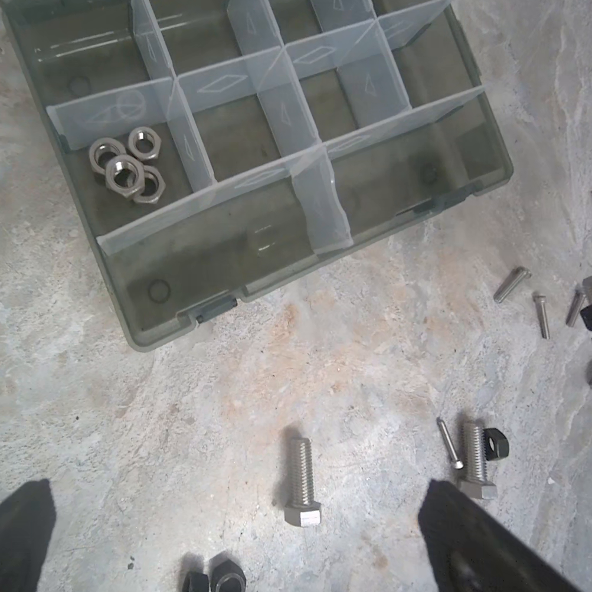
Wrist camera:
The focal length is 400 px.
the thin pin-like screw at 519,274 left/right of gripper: right
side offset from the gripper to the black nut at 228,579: left 0.5 cm
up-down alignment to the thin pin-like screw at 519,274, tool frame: down 6.9 cm
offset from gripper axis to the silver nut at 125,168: left 7.2 cm, up 2.7 cm
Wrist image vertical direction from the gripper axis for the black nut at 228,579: down
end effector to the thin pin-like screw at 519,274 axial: 24.4 cm
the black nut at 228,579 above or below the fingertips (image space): below
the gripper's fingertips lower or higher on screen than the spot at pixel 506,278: lower
